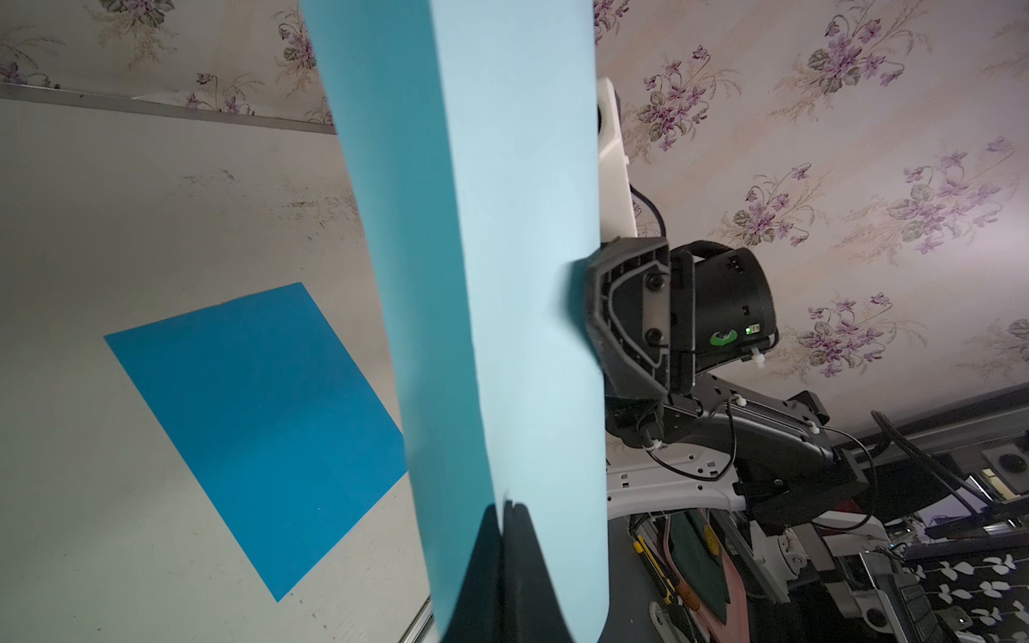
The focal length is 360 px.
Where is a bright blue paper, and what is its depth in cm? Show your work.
Pixel: (244, 373)
Opposite edges: (202, 309), (347, 531)
Apparent size = √((347 − 202)² + (531 − 309)²) = 265 px
Physical size ≈ 29.9 cm
Distance from the camera = focal length × physical size / apparent size = 360 × 29.9 / 265 = 40.6 cm
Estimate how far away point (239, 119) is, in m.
0.60
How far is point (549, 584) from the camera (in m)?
0.07
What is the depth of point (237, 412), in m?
0.40
